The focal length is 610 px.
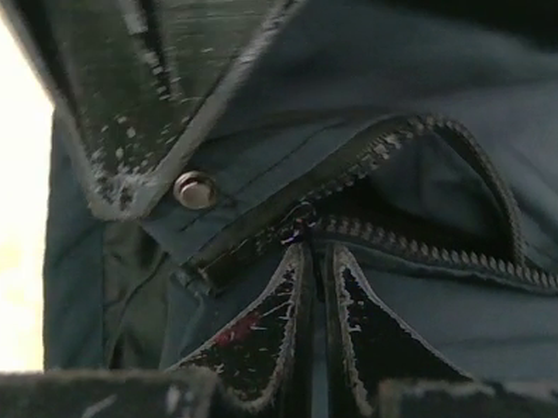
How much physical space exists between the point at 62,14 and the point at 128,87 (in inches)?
0.65

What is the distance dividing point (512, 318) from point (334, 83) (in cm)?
11.3

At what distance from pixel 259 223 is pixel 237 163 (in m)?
0.021

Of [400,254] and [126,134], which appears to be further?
[400,254]

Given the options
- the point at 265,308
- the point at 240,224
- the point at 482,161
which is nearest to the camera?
the point at 265,308

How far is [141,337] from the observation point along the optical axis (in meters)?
0.212

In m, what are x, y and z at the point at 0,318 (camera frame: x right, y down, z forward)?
(-0.090, 0.035, 0.211)

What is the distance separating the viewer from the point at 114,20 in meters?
0.105

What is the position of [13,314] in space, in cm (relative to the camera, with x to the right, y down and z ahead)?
(-8.7, 3.4, 21.2)

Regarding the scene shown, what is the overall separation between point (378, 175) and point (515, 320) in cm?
8.1

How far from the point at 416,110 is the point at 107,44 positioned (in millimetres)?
146

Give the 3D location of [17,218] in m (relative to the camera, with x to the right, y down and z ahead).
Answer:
(-0.085, 0.003, 0.210)

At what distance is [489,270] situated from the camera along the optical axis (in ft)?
0.723

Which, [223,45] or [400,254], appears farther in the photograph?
[400,254]

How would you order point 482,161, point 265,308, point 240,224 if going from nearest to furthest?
point 265,308
point 240,224
point 482,161

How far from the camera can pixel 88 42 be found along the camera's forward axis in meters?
0.108

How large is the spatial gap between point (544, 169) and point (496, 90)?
0.037 metres

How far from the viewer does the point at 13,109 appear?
0.208 meters

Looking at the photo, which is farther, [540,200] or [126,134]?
[540,200]

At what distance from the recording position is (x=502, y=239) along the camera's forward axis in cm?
22.5

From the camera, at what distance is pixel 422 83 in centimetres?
23.0

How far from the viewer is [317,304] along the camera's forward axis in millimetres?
108

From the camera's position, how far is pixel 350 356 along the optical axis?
0.082 m
